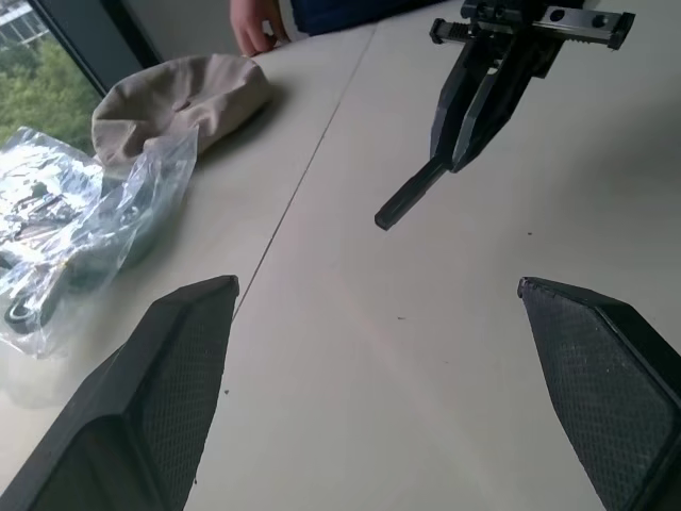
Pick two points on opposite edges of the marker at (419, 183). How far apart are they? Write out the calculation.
Actual size ≈ 4.5 cm
Edge pixels: (378, 225), (442, 161)
Size in the image = sqrt((442 - 378)^2 + (225 - 161)^2) = 91 px
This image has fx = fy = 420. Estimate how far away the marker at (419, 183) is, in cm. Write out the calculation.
Distance from the camera = focal length * actual size / size in the image = 420 * 4.5 / 91 = 20.8 cm
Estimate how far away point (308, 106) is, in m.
0.45
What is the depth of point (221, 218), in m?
0.35
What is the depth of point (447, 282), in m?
0.23
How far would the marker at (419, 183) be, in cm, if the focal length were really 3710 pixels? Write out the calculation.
Distance from the camera = focal length * actual size / size in the image = 3710 * 4.5 / 91 = 183.5 cm
